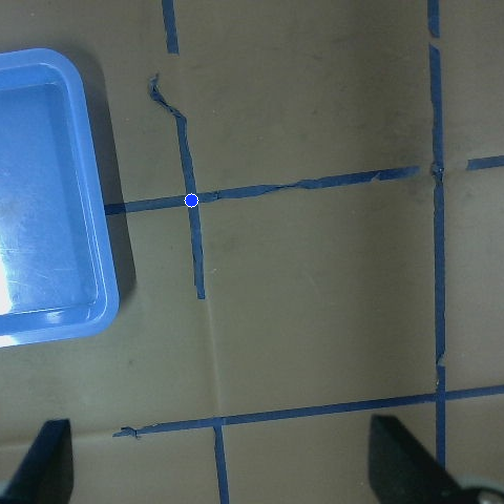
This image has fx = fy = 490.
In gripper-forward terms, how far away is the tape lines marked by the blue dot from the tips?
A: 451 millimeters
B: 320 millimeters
B
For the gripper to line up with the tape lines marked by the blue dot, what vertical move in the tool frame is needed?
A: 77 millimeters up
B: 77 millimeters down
A
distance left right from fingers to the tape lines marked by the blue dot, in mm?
6 millimeters left
